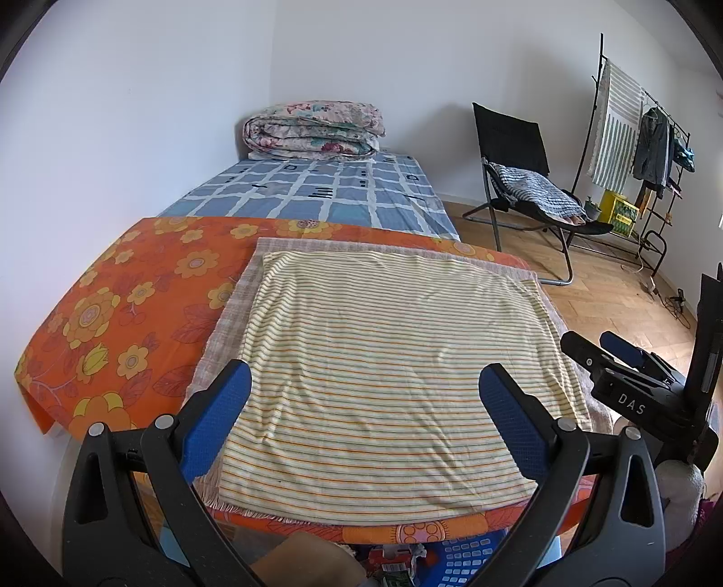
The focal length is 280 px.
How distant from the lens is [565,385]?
353 mm

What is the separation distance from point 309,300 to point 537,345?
0.408m

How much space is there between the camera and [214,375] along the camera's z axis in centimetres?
31.6

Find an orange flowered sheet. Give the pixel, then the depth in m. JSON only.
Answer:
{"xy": [136, 307], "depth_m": 0.393}

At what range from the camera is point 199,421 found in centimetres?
7.0

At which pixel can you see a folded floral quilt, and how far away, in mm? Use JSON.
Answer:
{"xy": [314, 131], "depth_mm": 1254}

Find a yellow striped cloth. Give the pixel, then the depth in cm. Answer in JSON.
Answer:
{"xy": [384, 361], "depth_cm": 36.9}

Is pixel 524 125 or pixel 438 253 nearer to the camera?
pixel 438 253

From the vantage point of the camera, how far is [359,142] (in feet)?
4.256

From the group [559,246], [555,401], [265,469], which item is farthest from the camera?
[559,246]

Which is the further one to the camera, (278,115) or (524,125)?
(524,125)

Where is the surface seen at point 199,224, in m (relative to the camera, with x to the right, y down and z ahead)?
(-0.439, -0.165, 0.648)

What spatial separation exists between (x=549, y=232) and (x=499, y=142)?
33.09 inches

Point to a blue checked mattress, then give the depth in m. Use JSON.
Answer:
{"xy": [316, 194], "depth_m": 0.921}

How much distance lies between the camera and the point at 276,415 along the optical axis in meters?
0.284

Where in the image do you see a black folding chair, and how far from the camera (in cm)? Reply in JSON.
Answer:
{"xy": [510, 139], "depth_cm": 138.6}

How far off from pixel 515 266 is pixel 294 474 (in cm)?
70.0

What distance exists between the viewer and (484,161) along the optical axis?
134.5cm

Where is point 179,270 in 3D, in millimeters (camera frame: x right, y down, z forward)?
(-382, -31, 490)

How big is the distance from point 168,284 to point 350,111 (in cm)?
116.2

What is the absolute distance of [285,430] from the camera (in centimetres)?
27.3

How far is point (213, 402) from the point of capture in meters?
0.081
